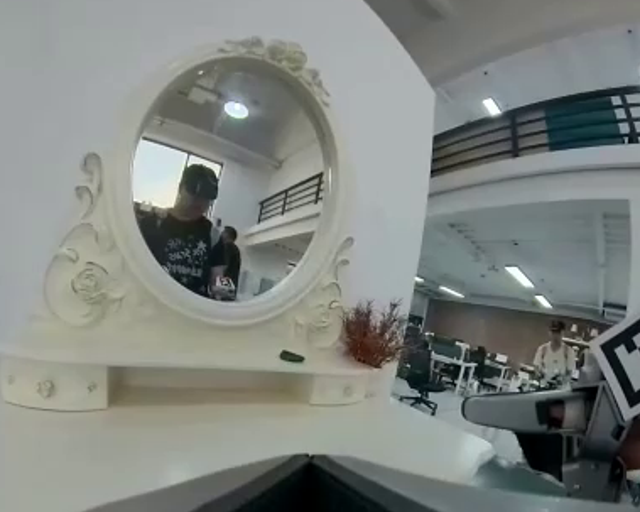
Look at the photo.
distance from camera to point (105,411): 250 mm.
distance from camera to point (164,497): 46 mm.
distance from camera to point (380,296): 788 mm.
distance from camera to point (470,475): 279 mm.
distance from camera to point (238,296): 529 mm.
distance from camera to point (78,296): 326 mm.
